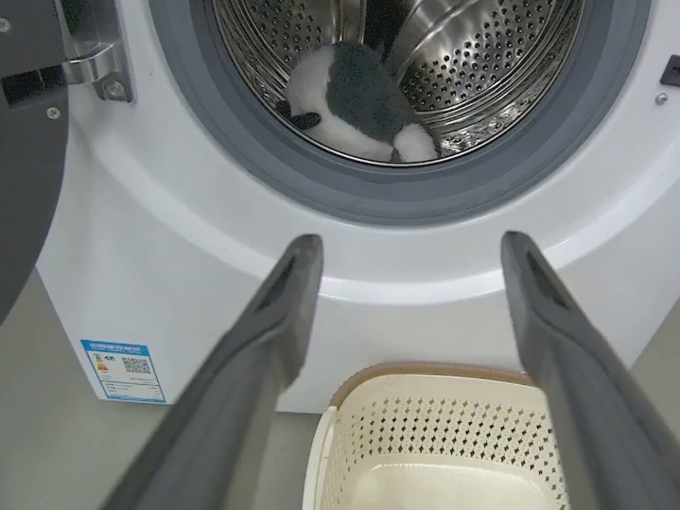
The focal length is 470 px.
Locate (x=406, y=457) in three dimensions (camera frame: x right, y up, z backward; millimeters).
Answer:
(77, -239, -557)

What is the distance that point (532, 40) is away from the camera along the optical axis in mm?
637

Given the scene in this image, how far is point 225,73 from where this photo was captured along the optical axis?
1.295 feet

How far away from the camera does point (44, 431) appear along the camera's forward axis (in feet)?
1.959

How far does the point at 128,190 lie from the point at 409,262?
0.790 feet

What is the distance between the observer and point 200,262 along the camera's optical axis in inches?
17.14

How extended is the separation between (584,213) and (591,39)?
14.6cm

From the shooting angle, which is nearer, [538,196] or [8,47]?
[8,47]

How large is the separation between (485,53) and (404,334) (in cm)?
46.3

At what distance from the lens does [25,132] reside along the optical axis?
30.2 centimetres

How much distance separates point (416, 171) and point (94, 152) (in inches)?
10.47

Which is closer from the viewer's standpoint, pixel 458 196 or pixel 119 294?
pixel 458 196

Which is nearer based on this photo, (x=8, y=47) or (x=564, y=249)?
(x=8, y=47)

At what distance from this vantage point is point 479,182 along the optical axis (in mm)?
380

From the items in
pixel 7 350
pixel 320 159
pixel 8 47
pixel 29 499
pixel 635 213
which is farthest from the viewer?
pixel 7 350

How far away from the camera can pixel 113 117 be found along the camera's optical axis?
373 millimetres

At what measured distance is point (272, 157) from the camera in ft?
1.256

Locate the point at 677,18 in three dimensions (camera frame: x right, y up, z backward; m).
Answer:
(0.229, 0.163, -0.270)

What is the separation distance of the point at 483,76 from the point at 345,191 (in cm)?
42.6

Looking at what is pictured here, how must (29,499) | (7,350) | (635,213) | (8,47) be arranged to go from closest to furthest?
(8,47) < (635,213) < (29,499) < (7,350)

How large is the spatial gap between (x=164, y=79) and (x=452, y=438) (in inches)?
18.52

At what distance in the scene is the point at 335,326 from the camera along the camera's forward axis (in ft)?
1.551

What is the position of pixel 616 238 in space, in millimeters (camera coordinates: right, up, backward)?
(236, 13, -367)
